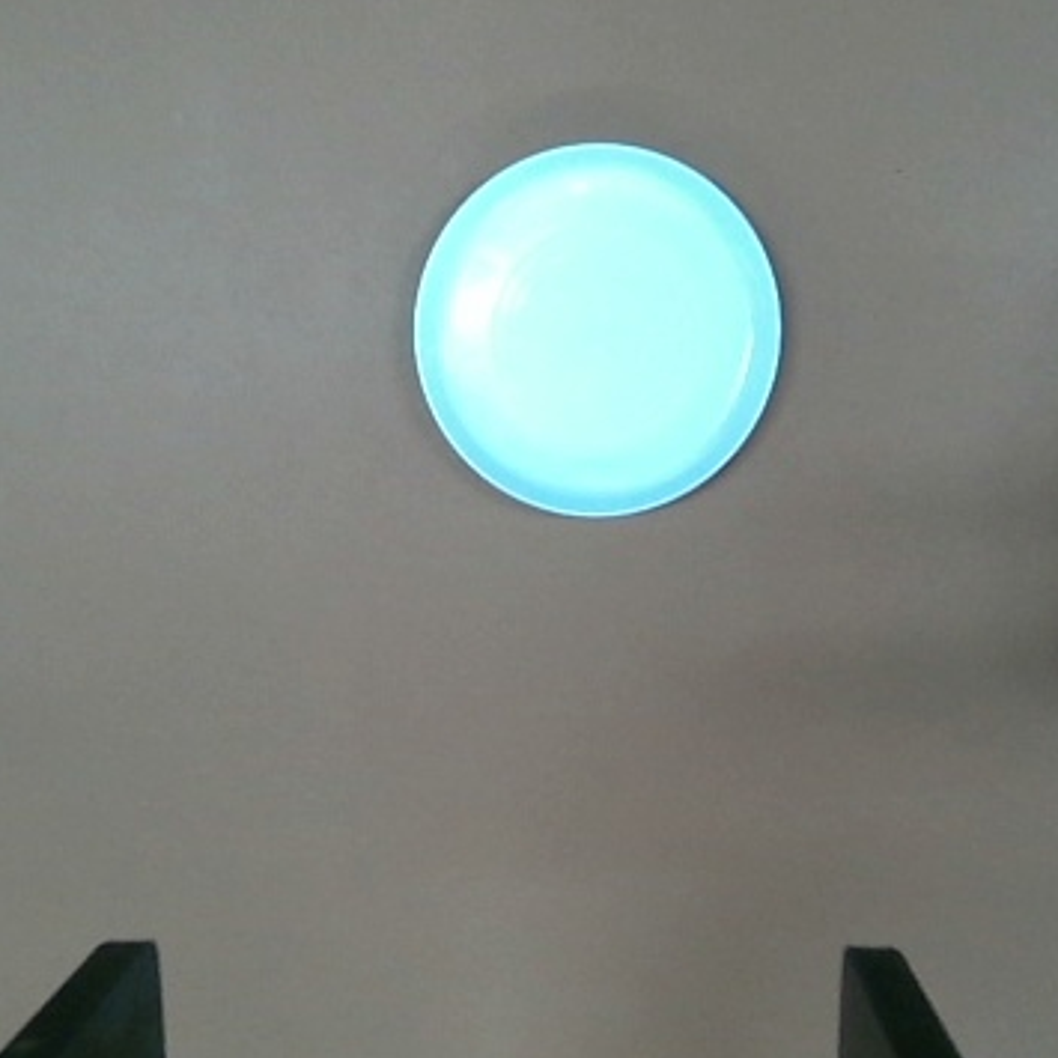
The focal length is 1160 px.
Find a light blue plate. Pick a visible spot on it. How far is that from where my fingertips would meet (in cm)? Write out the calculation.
Where the fingertips would meet: at (500, 1012), depth ≈ 16.4 cm
Light blue plate: at (600, 308), depth ≈ 59.4 cm
Ahead = object depth - fingertip depth = 59.4 - 16.4 = 43.0 cm
Right of the fingertips ≈ 2.5 cm
Down from the fingertips ≈ -20.0 cm
Straight-line distance = √(ahead² + right² + down²) = √(43.0² + 2.5² + (-20.0)²) = 47.5 cm
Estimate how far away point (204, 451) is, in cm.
62.4
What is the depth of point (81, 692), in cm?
65.2
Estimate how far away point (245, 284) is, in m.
0.607
